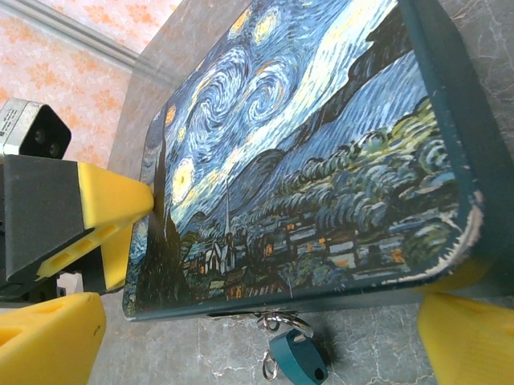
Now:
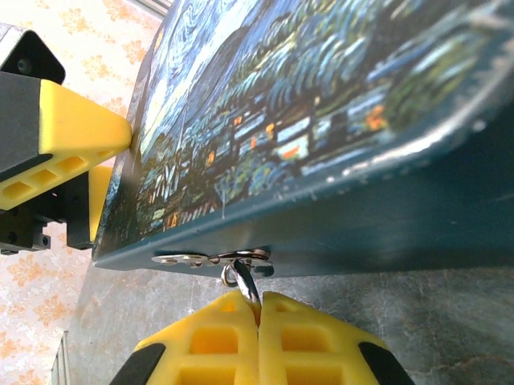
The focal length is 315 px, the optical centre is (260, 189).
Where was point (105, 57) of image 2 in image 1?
[75, 108]
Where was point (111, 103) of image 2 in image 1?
[82, 151]
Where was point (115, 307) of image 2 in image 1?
[108, 361]
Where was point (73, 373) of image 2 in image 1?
out of view
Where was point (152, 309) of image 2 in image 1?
[156, 358]
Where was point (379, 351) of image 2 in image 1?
on the gripper
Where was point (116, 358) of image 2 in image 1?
out of view
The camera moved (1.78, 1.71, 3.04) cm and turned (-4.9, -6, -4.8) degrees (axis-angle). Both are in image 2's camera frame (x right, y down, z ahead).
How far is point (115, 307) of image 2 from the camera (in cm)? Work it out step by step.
In image 1: (108, 361)
Lens distortion: small
Corrected for the turn = (108, 361) rotated by (4.9, 6, 4.8) degrees = (140, 310)
Disparity in x = 140 - 115 = 25 px
Pixels from centre = 140 - 260 = -120 px
Depth = (focal length * move right - pixels from centre * move ahead) / disparity = (315 * 1.78 - (-120) * 3.04) / 25 = (560.7 - (-364.8)) / 25 = 925.5 / 25 = 37.0 cm
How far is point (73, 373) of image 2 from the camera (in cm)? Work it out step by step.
In image 1: out of view, so can't triangulate
Estimated depth: about 45.4 cm
